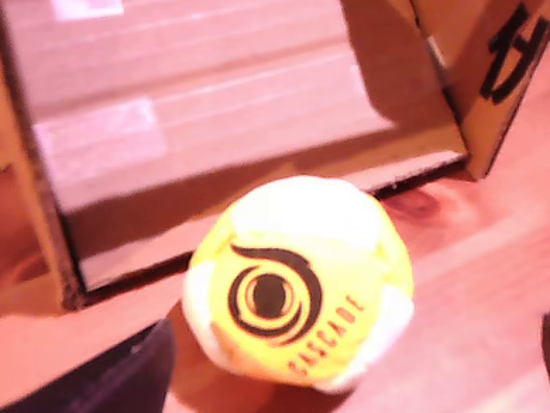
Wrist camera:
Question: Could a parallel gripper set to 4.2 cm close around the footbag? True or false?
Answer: false

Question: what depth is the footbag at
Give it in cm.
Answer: 14.1

